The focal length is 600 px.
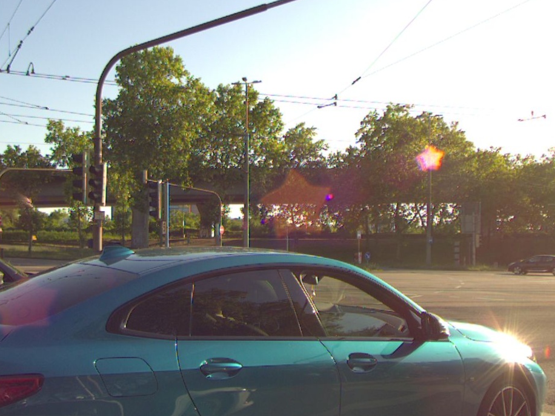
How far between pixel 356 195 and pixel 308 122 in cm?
1201

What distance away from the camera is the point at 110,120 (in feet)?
159

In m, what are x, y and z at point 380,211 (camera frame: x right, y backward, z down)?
(11.39, -70.30, 0.50)

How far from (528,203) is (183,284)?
237 feet

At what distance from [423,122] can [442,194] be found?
333 inches

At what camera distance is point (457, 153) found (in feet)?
240

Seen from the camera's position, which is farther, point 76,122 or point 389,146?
point 389,146

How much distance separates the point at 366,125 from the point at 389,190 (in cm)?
1040

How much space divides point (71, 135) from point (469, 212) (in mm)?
37404

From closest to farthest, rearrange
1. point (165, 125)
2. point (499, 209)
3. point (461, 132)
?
point (165, 125) → point (499, 209) → point (461, 132)

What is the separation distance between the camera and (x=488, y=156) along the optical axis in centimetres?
7397

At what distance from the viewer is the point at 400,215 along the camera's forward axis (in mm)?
70861

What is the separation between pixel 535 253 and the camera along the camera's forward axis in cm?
7821

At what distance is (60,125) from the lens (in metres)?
51.7

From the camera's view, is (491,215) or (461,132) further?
(461,132)

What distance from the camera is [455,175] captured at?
2711 inches

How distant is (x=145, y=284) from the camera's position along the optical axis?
8.82 ft

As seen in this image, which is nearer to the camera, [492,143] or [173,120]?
[173,120]

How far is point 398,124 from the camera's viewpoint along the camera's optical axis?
6913 centimetres

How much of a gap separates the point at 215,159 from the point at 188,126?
1124 cm

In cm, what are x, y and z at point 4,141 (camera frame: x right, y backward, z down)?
(-2710, -5661, -637)

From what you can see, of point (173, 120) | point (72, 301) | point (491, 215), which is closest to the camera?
point (72, 301)

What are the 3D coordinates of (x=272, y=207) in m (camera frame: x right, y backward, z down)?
(-0.89, -78.75, -0.02)
